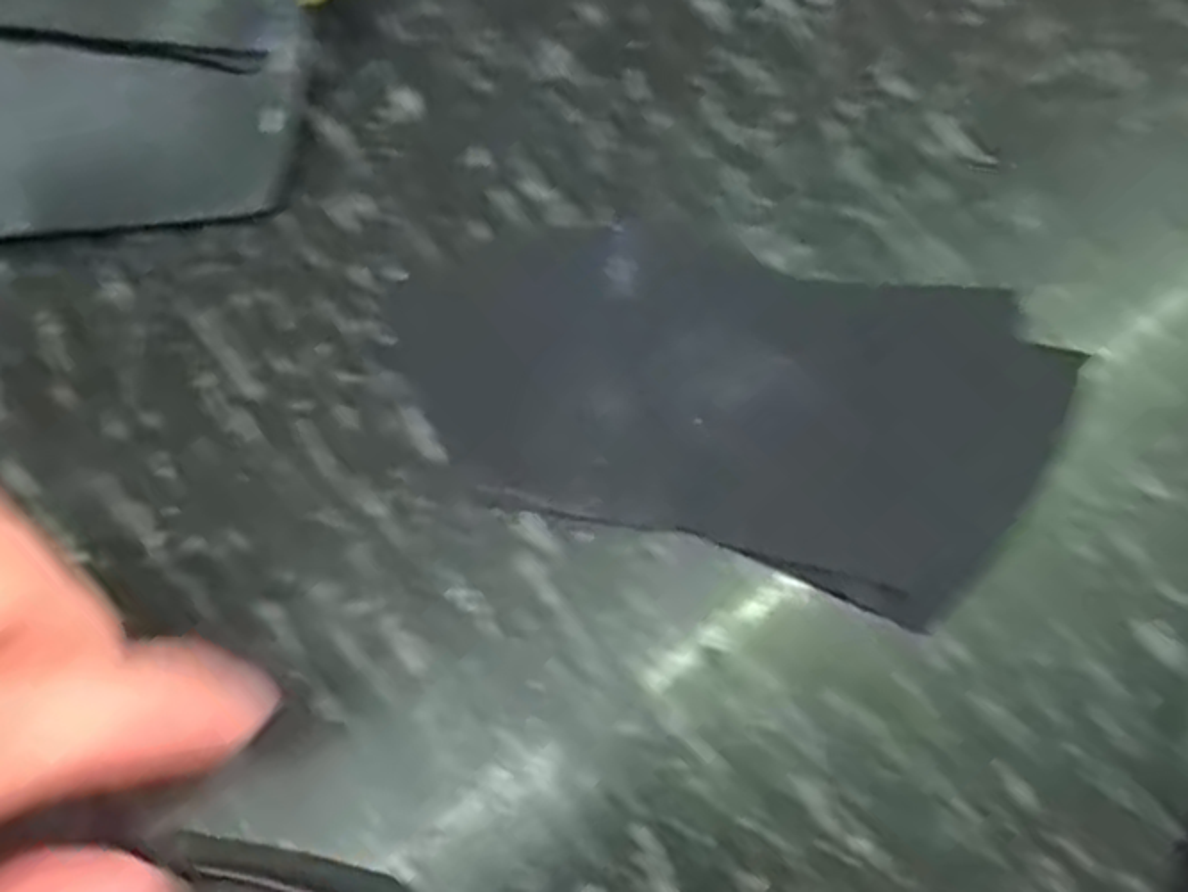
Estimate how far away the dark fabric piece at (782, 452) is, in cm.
24.2
